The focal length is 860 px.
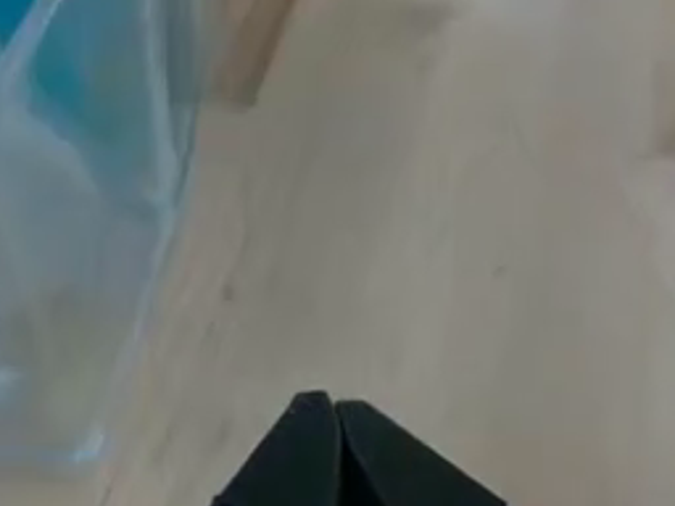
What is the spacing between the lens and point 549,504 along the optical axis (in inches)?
5.72

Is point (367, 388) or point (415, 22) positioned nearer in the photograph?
point (367, 388)

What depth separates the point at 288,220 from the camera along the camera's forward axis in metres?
0.18

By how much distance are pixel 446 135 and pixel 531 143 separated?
0.02 meters

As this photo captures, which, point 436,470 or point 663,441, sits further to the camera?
point 663,441

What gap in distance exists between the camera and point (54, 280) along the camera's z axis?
0.16m

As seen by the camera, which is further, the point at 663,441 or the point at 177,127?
the point at 177,127

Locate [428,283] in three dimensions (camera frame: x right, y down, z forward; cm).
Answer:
(1.7, 0.6, 17.0)

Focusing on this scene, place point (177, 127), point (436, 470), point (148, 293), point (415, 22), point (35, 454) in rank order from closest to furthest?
point (436, 470)
point (35, 454)
point (148, 293)
point (177, 127)
point (415, 22)

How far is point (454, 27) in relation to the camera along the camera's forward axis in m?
0.22

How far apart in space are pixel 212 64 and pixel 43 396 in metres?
0.09

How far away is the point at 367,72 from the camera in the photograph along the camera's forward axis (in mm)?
204

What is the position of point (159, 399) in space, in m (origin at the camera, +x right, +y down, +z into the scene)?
(-0.032, 0.026, 0.150)

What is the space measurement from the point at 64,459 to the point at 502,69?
0.13 metres

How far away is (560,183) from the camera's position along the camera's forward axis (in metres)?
0.19

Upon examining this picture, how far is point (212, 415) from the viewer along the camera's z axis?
14.9cm

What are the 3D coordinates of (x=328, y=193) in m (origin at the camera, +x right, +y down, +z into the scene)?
(-0.002, -0.012, 0.181)

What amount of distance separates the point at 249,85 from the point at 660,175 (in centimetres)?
9.3

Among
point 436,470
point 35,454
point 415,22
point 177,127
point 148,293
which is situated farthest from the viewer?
point 415,22

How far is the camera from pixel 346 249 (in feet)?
0.57

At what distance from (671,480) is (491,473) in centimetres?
3.0

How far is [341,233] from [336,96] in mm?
39

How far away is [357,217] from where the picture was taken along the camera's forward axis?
0.18 meters
